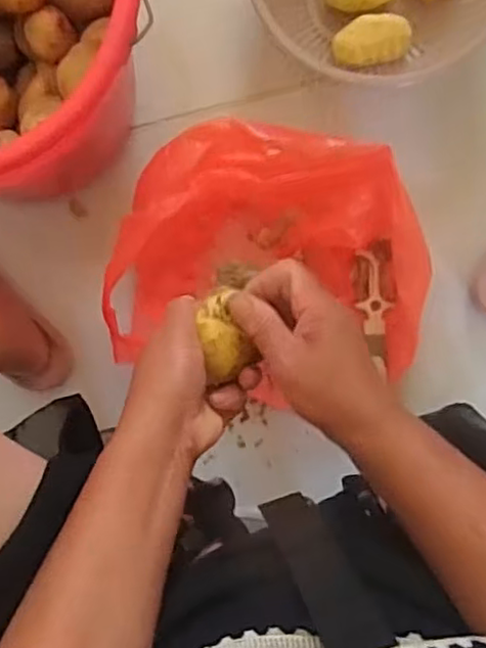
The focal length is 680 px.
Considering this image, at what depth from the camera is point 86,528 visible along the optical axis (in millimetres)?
366

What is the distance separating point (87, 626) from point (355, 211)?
0.471m

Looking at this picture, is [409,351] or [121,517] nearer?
[121,517]

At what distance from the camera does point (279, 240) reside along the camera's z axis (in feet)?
2.376

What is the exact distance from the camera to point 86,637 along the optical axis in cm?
33.1

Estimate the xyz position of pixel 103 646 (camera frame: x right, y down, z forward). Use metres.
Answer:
(-0.073, 0.170, 0.337)

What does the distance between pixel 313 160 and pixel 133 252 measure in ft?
0.628

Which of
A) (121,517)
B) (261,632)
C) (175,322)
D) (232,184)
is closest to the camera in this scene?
(261,632)

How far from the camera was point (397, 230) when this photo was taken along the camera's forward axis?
26.92 inches

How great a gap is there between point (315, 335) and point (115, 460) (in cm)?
14.2

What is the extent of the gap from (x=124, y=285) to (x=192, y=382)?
0.973ft

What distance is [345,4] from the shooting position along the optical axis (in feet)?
2.314

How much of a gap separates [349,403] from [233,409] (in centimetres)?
8.8

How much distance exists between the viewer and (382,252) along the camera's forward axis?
2.386 ft

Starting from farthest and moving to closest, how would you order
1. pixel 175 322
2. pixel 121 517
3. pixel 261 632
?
1. pixel 175 322
2. pixel 121 517
3. pixel 261 632

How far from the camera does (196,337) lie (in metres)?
0.441

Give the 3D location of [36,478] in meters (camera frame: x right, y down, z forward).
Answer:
(-0.123, 0.093, 0.388)

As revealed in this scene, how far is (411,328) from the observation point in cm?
70.4

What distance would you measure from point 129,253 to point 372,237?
0.243 metres

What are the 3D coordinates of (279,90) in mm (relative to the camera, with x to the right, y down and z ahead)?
(37, -245, 748)

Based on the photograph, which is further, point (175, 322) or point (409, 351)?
point (409, 351)

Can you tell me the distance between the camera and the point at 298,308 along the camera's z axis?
1.380 feet
